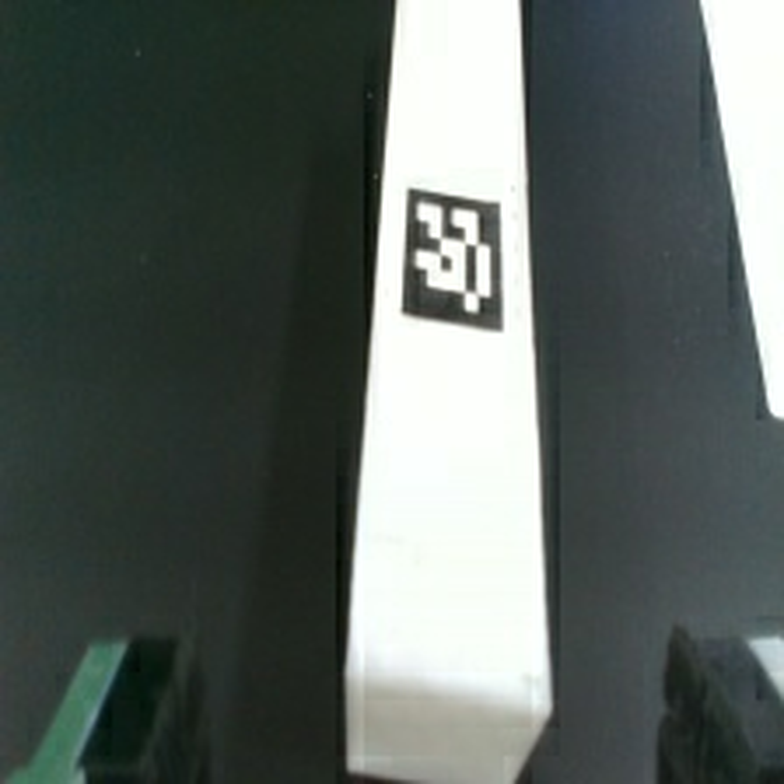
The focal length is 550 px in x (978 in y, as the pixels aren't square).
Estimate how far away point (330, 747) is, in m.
0.11
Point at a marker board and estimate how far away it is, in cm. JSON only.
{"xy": [446, 666], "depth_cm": 8.1}
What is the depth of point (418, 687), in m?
0.08
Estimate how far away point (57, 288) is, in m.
0.14
